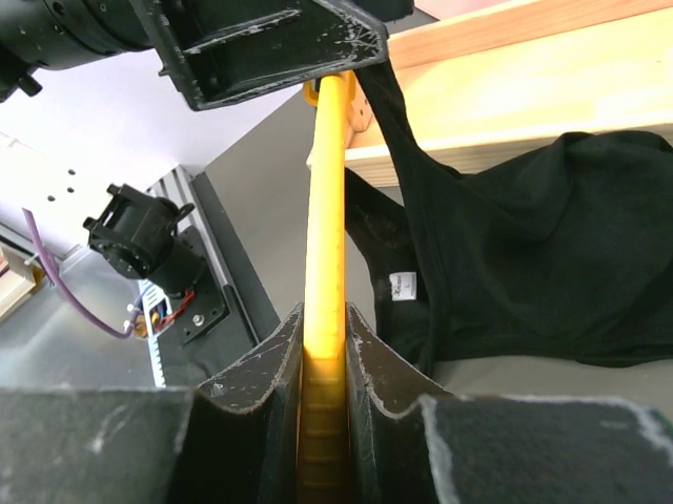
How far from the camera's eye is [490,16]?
49.8cm

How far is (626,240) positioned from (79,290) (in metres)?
0.763

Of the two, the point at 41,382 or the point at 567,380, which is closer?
the point at 567,380

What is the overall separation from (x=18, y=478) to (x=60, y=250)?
0.878 m

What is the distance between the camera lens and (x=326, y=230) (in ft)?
0.388

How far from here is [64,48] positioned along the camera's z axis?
216 mm

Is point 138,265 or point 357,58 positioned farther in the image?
point 138,265

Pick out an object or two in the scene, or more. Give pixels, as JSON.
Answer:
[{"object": "hanger", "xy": [328, 209]}]

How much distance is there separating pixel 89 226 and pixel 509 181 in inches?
15.89

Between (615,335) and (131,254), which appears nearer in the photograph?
(615,335)

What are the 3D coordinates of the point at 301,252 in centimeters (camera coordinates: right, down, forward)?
(-4.2, -0.4, 49.7)

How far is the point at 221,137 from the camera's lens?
0.782 m

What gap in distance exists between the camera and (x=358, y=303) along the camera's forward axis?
1.368ft

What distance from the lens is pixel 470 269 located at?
0.975 feet

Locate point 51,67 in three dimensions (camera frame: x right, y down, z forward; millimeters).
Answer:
(-164, -108, 234)

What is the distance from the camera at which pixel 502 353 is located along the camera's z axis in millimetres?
319

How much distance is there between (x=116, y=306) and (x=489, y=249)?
0.551m

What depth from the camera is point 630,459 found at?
0.031m
